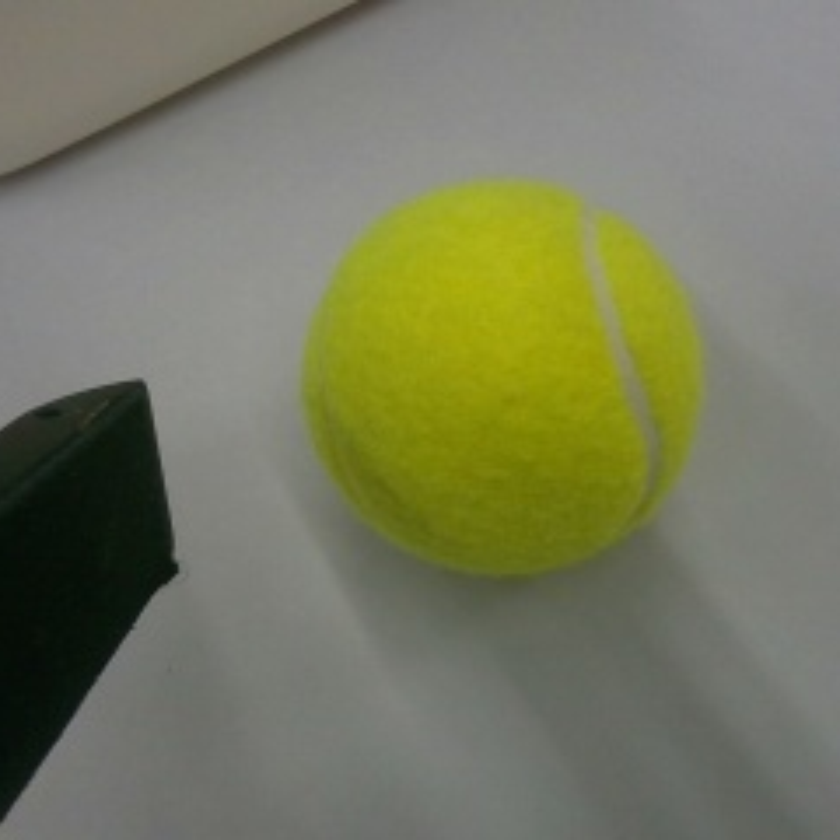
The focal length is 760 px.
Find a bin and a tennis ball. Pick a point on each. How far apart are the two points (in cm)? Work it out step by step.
Bin: pixel (8, 78), depth: about 18.3 cm
Tennis ball: pixel (505, 372), depth: about 10.1 cm
Offset in the image plane: about 14.1 cm
Depth offset = 18.3 - 10.1 = 8.2 cm
Total distance = sqrt(offset in the image plane^2 + depth offset^2) = sqrt(14.1^2 + 8.2^2) = 16.3 cm
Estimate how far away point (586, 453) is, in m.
0.106
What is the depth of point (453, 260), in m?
0.103
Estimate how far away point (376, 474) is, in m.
0.112
